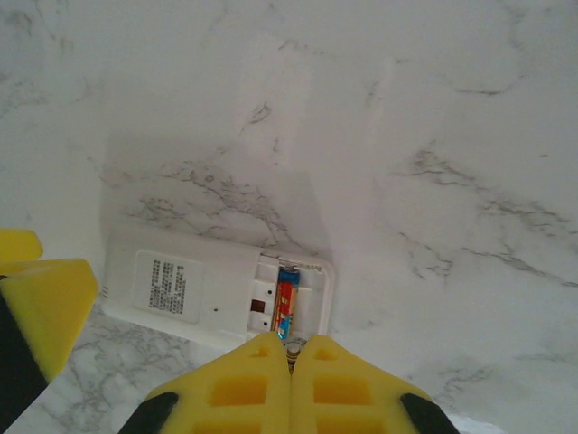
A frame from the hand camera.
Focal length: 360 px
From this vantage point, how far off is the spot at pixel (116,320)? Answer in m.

around 0.215 m

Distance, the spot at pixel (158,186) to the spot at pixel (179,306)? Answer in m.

around 0.071 m

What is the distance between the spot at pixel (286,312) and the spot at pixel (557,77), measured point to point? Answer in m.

around 0.156 m

